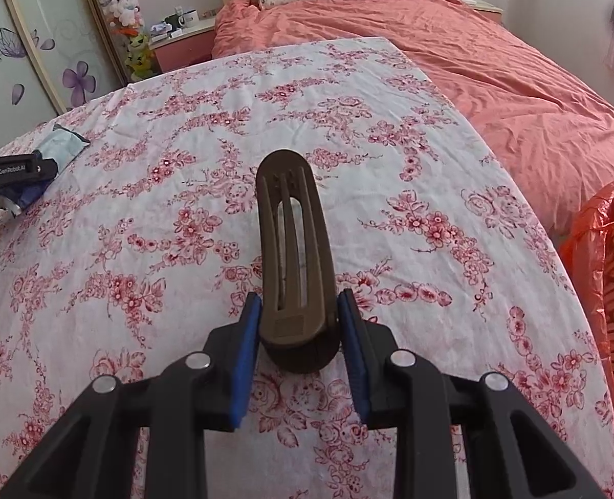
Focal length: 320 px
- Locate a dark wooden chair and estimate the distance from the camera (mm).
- Dark wooden chair not found
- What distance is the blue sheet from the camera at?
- Blue sheet not found
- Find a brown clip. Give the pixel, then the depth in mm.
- (295, 261), 130 millimetres
